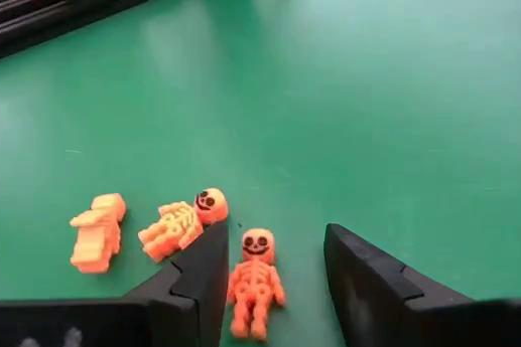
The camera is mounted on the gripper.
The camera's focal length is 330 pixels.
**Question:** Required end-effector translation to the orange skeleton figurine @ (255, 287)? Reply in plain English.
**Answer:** Relative to the jaws and in their own frame, the orange skeleton figurine @ (255, 287) is 0.7 centimetres to the left, 1.3 centimetres down and 0.9 centimetres back.

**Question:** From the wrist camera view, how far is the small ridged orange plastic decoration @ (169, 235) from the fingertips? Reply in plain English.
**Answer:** Measured at the fingertips, my distance to the small ridged orange plastic decoration @ (169, 235) is 3.8 centimetres.

